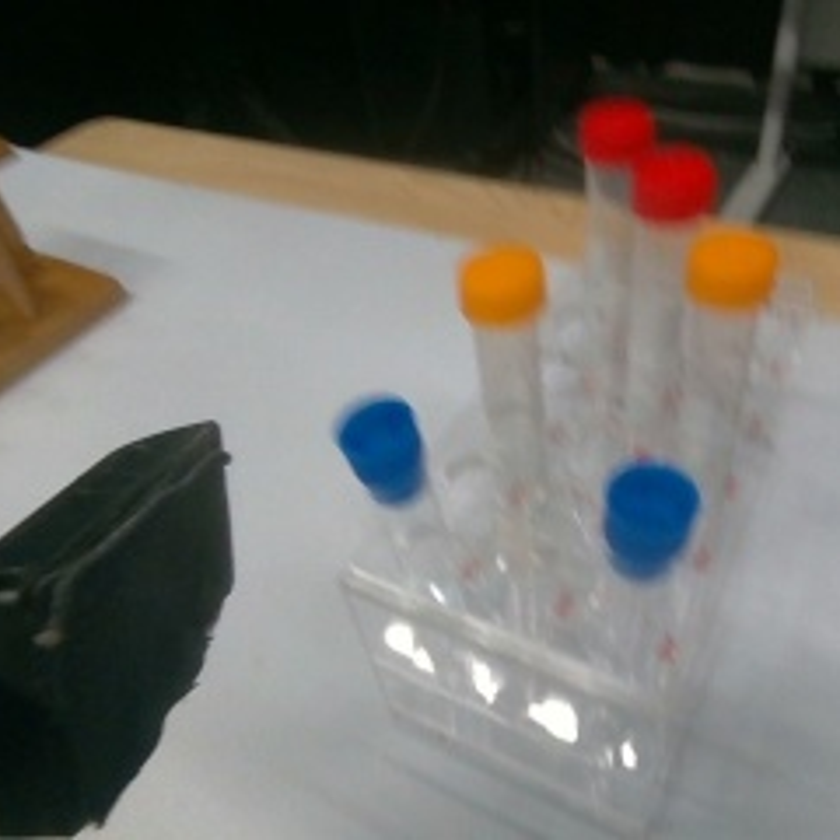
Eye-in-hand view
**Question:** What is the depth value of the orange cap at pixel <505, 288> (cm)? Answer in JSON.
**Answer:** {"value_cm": 17.4}

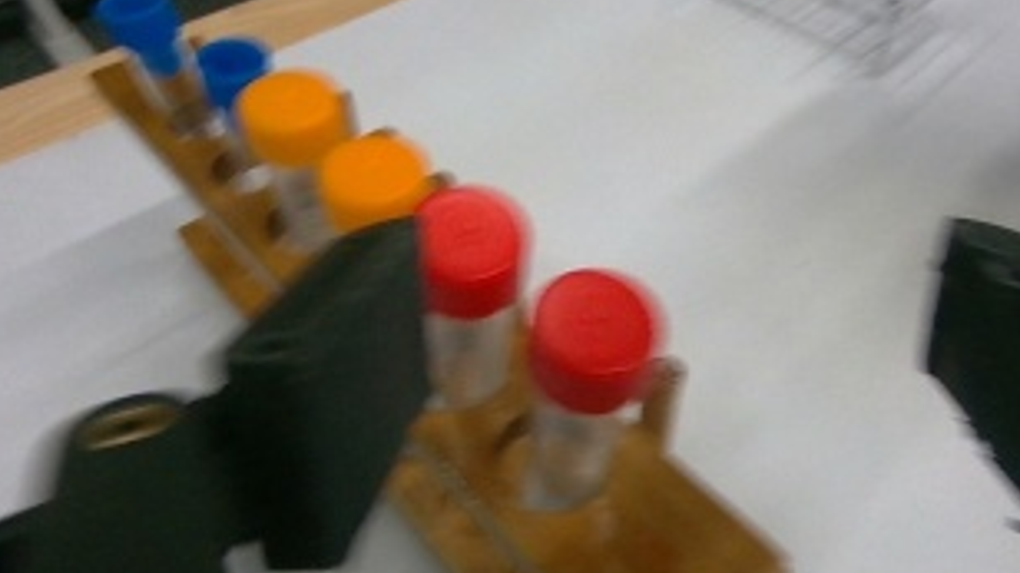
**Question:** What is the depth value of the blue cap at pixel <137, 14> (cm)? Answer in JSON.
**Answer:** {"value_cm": 18.0}

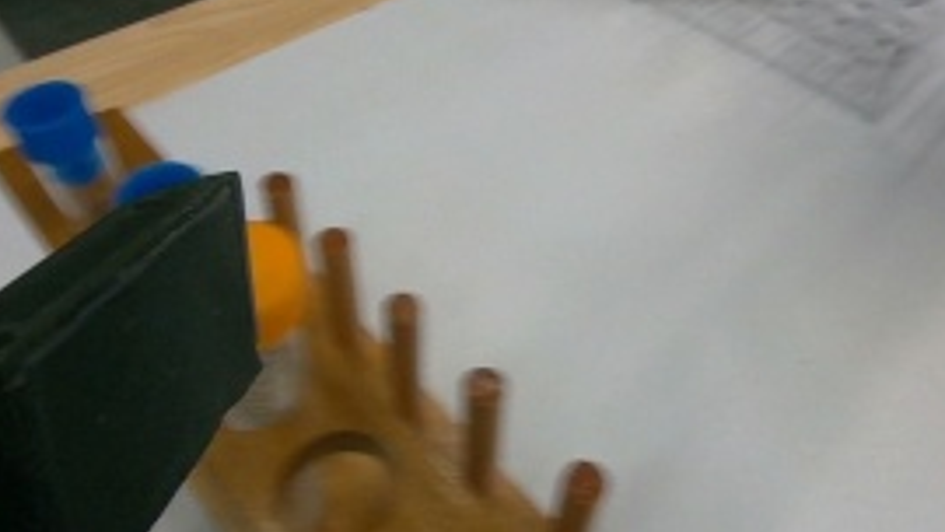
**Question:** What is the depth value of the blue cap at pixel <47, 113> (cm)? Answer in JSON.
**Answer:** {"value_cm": 15.9}

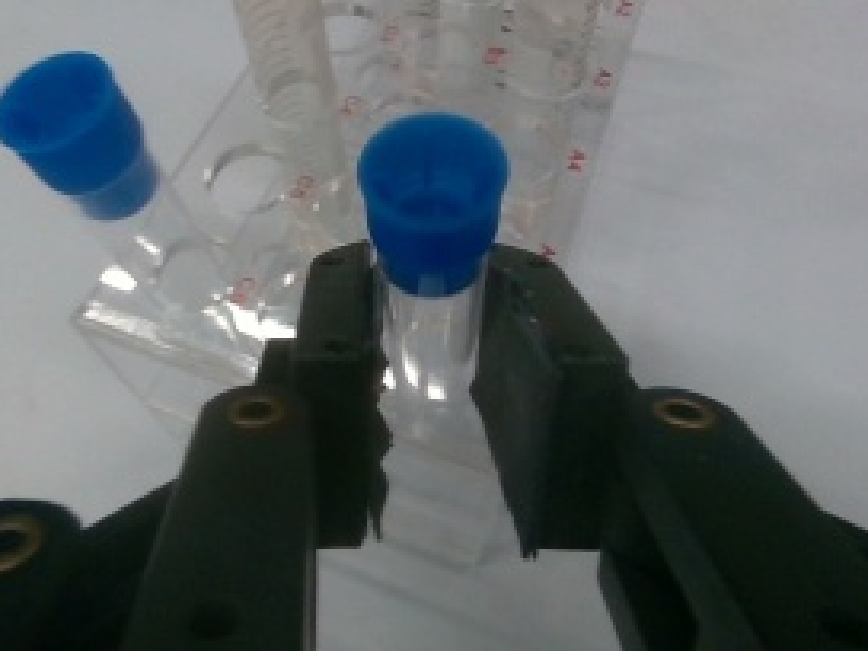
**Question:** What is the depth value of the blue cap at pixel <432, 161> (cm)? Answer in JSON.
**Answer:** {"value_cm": 7.5}

